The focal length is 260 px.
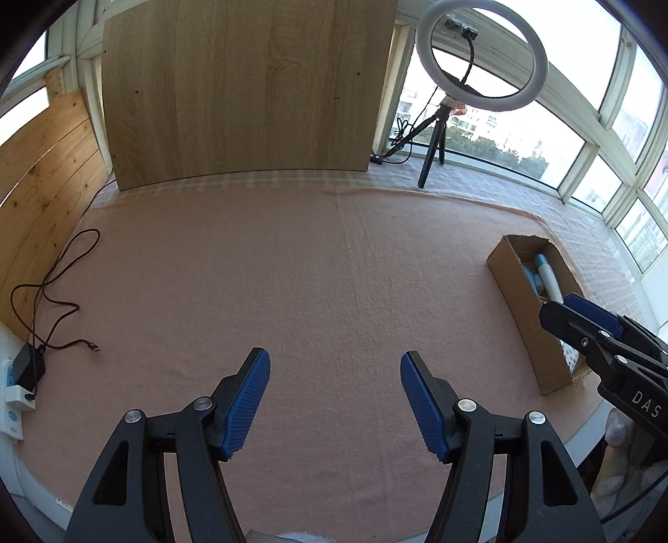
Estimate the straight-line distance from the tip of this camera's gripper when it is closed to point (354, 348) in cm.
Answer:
15.0

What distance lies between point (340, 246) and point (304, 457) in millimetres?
270

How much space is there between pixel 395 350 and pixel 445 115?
0.491m

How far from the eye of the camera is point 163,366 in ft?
0.738

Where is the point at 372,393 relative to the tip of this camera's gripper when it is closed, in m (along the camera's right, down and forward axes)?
(0.038, 0.077, 0.117)

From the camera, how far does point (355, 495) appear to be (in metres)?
0.183

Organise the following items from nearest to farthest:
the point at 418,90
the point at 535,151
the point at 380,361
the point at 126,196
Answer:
the point at 380,361 → the point at 126,196 → the point at 418,90 → the point at 535,151

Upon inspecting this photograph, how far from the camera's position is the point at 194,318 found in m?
0.265

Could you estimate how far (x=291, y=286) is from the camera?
0.309 m

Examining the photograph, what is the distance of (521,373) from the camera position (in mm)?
277

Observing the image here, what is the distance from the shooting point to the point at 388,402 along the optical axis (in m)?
0.244

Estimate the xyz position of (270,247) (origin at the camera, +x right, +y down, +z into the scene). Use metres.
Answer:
(-0.090, -0.051, 0.341)

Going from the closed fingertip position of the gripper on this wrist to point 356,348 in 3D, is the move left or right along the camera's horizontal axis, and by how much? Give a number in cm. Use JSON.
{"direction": "right", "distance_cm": 2.3}

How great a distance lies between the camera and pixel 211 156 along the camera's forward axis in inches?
15.96

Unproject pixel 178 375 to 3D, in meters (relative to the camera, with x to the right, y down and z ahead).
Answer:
(-0.167, 0.096, 0.224)

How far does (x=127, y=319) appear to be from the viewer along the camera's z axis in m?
0.244

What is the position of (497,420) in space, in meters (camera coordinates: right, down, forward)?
(0.053, 0.045, 0.064)

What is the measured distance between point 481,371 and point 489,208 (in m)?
0.411

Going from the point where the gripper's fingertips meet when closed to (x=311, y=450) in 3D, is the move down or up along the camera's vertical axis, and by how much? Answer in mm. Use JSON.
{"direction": "down", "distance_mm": 121}

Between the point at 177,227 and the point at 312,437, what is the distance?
0.352 metres

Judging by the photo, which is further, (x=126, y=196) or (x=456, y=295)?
(x=126, y=196)

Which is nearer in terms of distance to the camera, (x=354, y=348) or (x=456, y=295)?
(x=354, y=348)

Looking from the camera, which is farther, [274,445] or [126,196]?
[126,196]

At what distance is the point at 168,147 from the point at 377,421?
21.81 inches

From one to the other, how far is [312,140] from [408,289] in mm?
327

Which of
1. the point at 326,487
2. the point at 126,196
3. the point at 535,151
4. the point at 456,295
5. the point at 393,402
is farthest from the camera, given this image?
the point at 535,151

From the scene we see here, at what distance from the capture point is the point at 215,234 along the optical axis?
0.343 metres
